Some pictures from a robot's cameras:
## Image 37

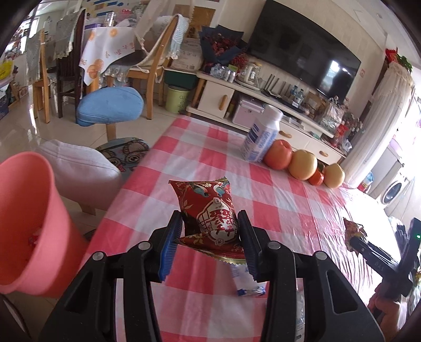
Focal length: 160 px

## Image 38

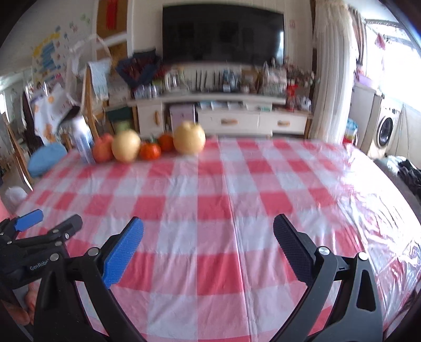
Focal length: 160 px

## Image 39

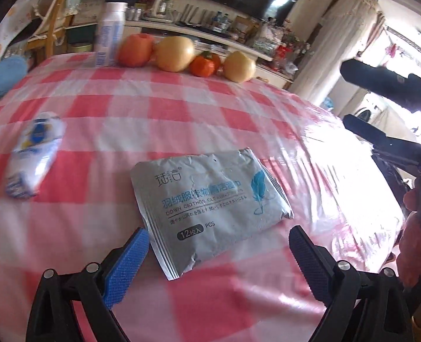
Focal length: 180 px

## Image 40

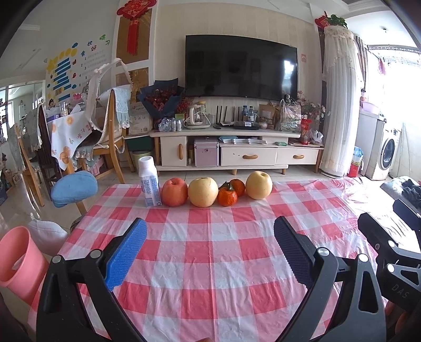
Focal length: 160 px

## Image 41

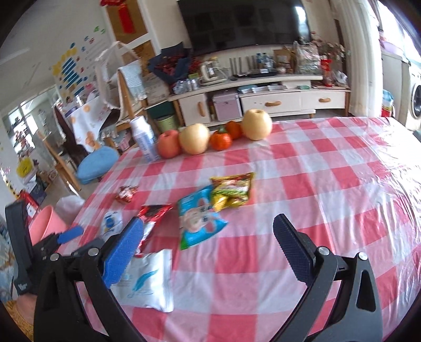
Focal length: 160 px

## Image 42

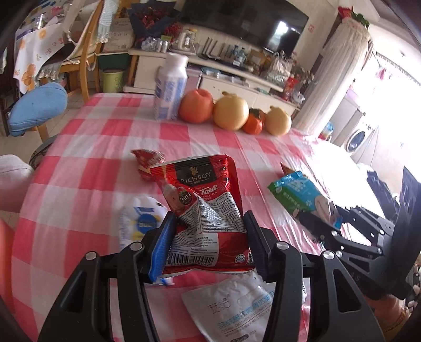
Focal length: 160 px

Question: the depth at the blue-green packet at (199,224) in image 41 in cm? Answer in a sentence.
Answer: The camera is 21.3 centimeters from the blue-green packet at (199,224) in image 41.

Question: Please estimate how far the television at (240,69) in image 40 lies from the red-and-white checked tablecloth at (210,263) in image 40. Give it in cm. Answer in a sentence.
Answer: It comes to 167.2 centimeters.

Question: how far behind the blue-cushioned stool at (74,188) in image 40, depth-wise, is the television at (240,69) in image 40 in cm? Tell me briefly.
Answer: By about 82.0 centimeters.

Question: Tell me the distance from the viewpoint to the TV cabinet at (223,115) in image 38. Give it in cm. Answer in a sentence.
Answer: Its depth is about 134.2 centimeters.

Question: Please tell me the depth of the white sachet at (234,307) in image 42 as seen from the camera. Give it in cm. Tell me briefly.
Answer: 11.3 centimeters or so.

